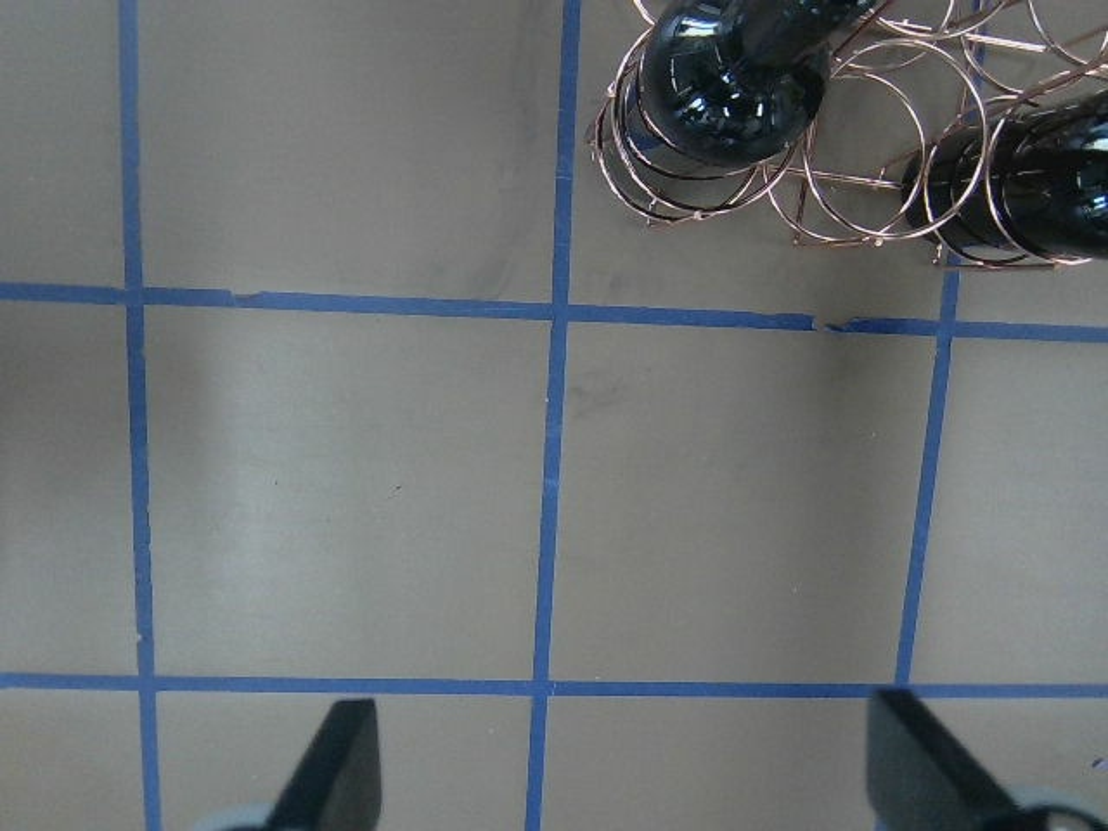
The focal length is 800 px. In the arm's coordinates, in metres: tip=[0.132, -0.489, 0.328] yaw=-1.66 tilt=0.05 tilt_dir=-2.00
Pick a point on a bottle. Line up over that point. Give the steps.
Bottle: pixel (1048, 172)
Going straight down, the gripper lands at: (551, 452)
Error right in the image ≈ 0.205 m
Error up in the image ≈ 0.139 m
Image right, in the arm's axes = (cos(yaw), sin(yaw)) = (cos(-1.66), sin(-1.66)) = (-0.089, -0.996)
Image up, in the arm's axes = (-sin(yaw), cos(yaw)) = (0.996, -0.089)
Move = error right · image right + error up · image up = 0.205 · (-0.089, -0.996) + 0.139 · (0.996, -0.089) = (0.120, -0.217) m
Target = tip + move = (0.132, -0.489) + (0.120, -0.217) = (0.252, -0.706) m
Distance to move = √(0.120² + (-0.217)²) = 0.248 m
Already lined up (within 0.02 m)? 0.248 ≥ 0.02, so no
